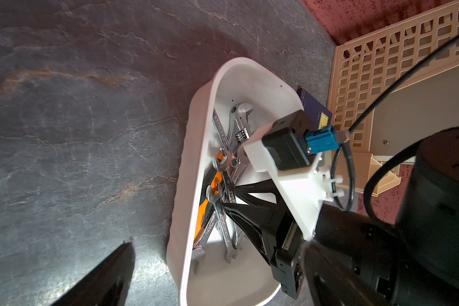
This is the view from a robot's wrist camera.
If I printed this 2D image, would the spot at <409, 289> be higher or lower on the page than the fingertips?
lower
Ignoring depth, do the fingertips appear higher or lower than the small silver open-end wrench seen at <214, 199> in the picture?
lower
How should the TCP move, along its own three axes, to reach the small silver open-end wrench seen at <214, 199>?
left: 0.5 centimetres, down: 6.1 centimetres and forward: 10.7 centimetres
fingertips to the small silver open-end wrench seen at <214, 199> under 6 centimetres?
no
